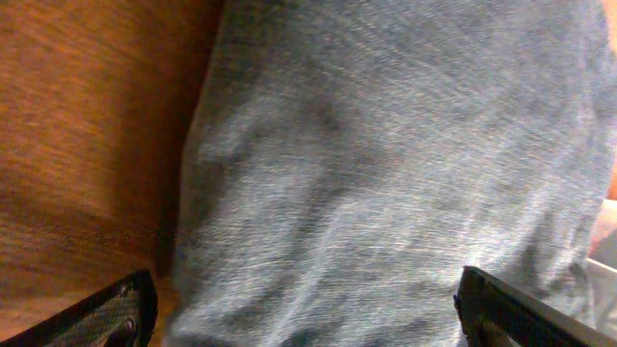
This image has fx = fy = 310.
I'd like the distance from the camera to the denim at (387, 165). 109 mm
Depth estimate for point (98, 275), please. 92 mm
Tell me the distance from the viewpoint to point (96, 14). 78 mm
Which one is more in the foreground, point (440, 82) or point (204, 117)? point (204, 117)
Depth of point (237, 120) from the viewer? 79 mm
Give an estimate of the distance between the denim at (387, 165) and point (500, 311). 53 mm
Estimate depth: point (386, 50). 92 mm
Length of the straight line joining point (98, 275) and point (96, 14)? 72 mm
